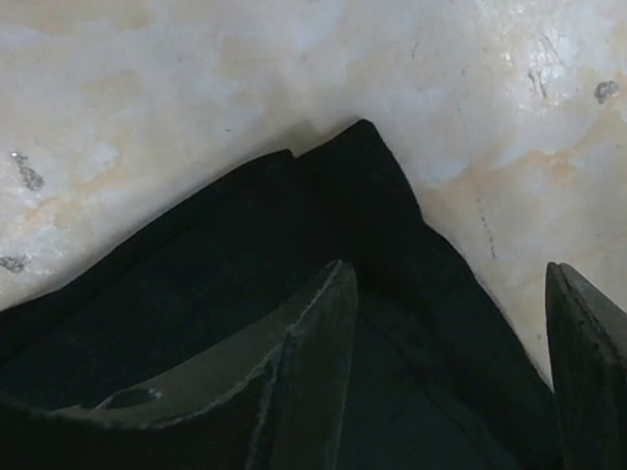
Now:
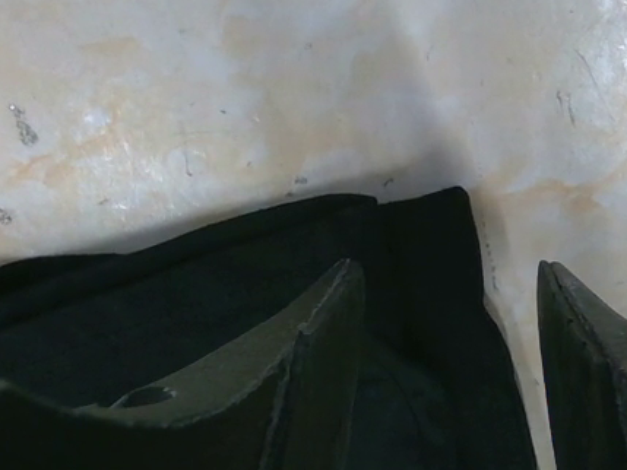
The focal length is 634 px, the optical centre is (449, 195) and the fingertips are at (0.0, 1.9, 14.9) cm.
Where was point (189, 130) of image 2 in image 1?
[196, 153]
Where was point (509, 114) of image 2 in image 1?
[490, 97]
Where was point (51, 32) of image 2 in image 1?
[48, 75]
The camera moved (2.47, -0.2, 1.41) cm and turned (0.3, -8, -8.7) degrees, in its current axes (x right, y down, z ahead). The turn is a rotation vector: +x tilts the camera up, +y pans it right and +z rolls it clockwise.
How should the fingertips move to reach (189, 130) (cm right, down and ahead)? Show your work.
In image 1: (196, 153)
Lens distortion: small
With the camera's turn undone = (196, 153) rotated by (-0.3, 8, 8.7) degrees = (302, 128)
Parallax in x = 302 − 189 = 113 px
Pixels from centre = 302 − 449 = -147 px
Depth = (focal length × move right − pixels from centre × move ahead) / parallax = (634 × 2.47 − (-147) × 1.41) / 113 = (1565.98 − (-207.27)) / 113 = 1773.25 / 113 = 15.7 cm
Right of the camera = (x − centre x) × depth / focal length = (189 − 449) × 15.7 / 634 = -6.4 cm
Down from the camera = (y − centre y) × depth / focal length = (130 − 195) × 15.7 / 634 = -1.6 cm
Offset = (right, down, depth) − fingertips = (-6.4, -1.6, 15.7) − (0.0, 1.9, 14.9) = (-6.4, -3.5, 0.8) cm
Would closing now pinch that exact spot? no
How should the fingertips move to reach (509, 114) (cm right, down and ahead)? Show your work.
In image 1: (490, 97)
Lens distortion: small
With the camera's turn undone = (490, 97) rotated by (-0.3, 8, 8.7) degrees = (594, 113)
Parallax in x = 594 − 509 = 85 px
Pixels from centre = 594 − 449 = 145 px
Depth = (focal length × move right − pixels from centre × move ahead) / parallax = (634 × 2.47 − 145 × 1.41) / 85 = (1565.98 − 204.45) / 85 = 1361.53 / 85 = 16.0 cm
Right of the camera = (x − centre x) × depth / focal length = (509 − 449) × 16.0 / 634 = 1.5 cm
Down from the camera = (y − centre y) × depth / focal length = (114 − 195) × 16.0 / 634 = -2.0 cm
Offset = (right, down, depth) − fingertips = (1.5, -2.0, 16.0) − (0.0, 1.9, 14.9) = (1.5, -3.9, 1.1) cm
Would closing now pinch that exact spot? no
